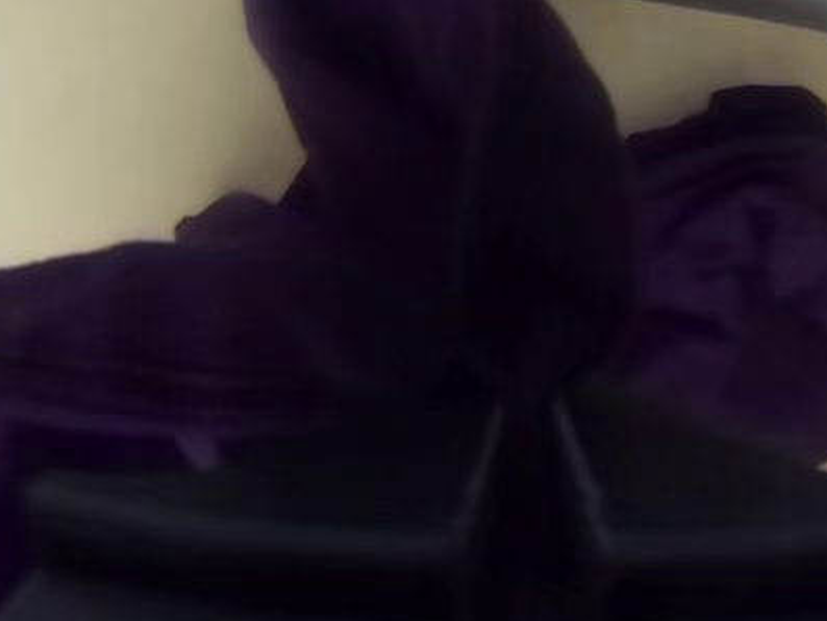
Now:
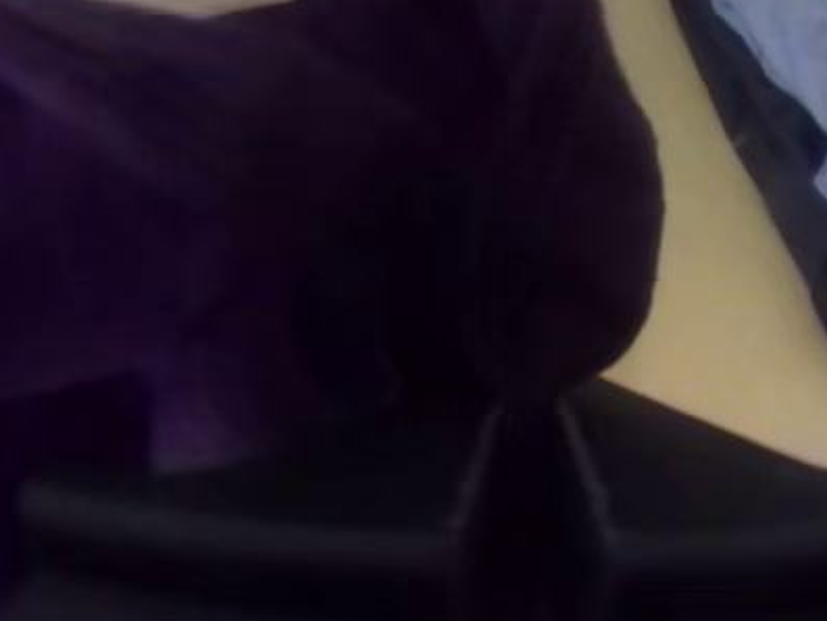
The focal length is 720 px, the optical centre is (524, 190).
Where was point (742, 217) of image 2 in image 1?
out of view
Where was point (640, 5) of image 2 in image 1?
out of view
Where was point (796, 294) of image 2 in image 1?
out of view
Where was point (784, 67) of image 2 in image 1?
out of view
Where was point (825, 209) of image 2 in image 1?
out of view
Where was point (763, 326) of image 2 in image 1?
out of view
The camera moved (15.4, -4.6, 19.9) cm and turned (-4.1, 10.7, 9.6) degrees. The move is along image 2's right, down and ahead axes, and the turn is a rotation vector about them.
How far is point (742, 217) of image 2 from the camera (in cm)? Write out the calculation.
In image 1: out of view, so can't triangulate
Depth ≈ 44.9 cm
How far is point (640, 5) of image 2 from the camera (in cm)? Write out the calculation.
In image 1: out of view, so can't triangulate
Depth ≈ 46.6 cm
